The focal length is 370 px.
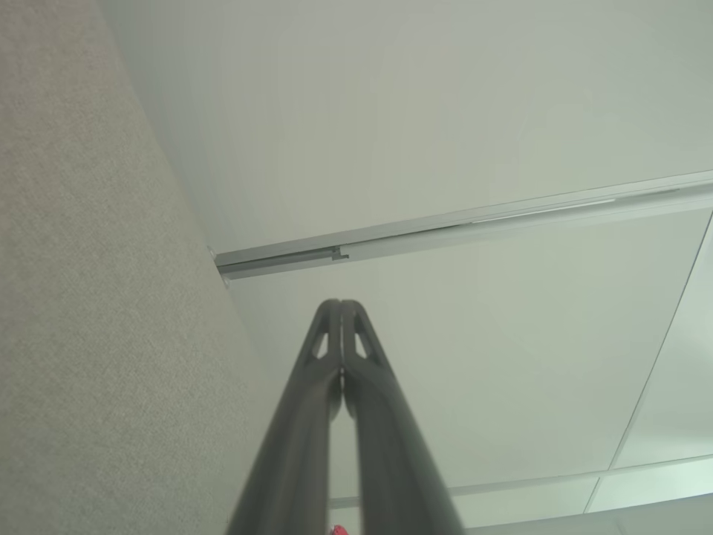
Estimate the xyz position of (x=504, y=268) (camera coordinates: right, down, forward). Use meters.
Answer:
(0.260, 0.002, 0.651)

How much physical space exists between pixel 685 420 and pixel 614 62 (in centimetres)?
98.3

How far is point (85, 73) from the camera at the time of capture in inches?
9.61

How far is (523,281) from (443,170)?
275mm

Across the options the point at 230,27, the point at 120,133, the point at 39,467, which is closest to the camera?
the point at 39,467

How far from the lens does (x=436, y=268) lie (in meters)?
0.641

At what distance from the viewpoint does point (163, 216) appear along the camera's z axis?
31.7 cm

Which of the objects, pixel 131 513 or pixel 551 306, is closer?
pixel 131 513

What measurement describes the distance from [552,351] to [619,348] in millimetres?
146

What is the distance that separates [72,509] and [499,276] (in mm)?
636

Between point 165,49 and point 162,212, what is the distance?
26.0 centimetres

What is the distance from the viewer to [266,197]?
21.82 inches

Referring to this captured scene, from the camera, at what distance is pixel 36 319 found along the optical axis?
0.173m

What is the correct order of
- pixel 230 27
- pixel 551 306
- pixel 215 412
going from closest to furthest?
pixel 215 412 < pixel 230 27 < pixel 551 306

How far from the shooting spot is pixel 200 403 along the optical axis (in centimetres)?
31.4

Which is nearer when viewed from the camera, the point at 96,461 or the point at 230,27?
the point at 96,461

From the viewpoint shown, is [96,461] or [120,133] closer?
[96,461]

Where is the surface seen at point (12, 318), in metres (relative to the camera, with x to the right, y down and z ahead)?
(-0.160, 0.024, 0.161)

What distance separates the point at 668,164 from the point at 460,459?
85.3 centimetres

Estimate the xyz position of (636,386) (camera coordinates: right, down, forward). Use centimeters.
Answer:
(65.7, 28.1, 86.6)

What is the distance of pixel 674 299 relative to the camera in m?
0.714

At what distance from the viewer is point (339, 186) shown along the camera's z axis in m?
0.550

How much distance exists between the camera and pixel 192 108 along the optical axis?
477 millimetres
